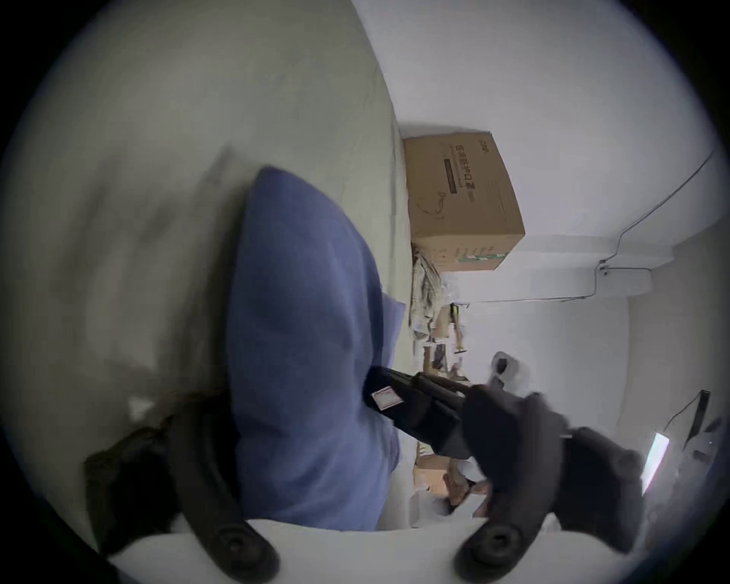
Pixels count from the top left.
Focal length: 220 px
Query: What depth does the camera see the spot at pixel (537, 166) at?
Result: 35.6 inches
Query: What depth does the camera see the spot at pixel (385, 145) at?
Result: 16.1 inches
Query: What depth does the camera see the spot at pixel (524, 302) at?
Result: 121.1 inches
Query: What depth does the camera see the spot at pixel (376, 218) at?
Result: 11.7 inches
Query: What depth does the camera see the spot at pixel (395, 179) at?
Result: 19.8 inches
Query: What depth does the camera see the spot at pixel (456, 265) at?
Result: 44.9 inches
